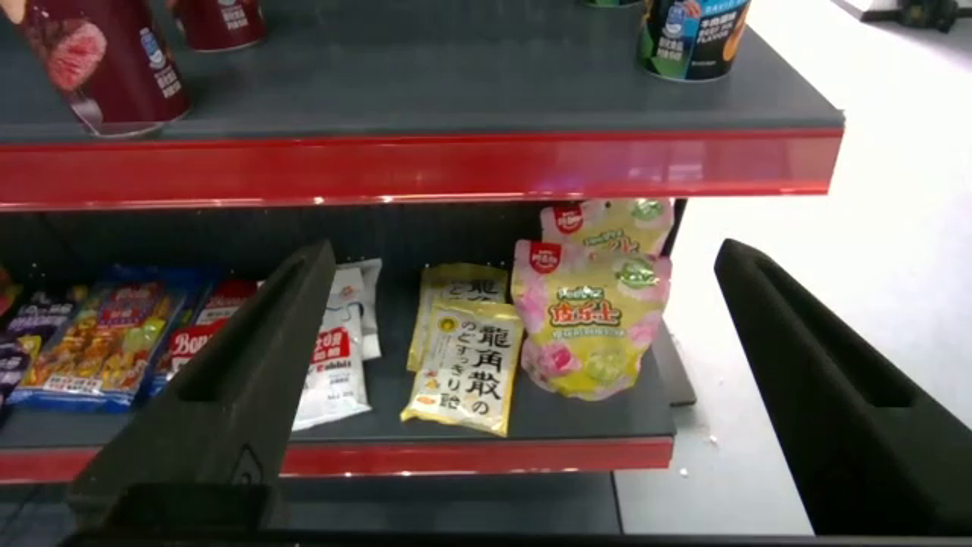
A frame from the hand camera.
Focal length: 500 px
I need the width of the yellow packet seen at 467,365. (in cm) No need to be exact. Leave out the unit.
12
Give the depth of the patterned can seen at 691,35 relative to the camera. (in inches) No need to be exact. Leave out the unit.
12
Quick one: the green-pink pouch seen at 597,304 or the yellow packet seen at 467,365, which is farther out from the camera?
yellow packet
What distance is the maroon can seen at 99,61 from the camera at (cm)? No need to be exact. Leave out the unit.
28
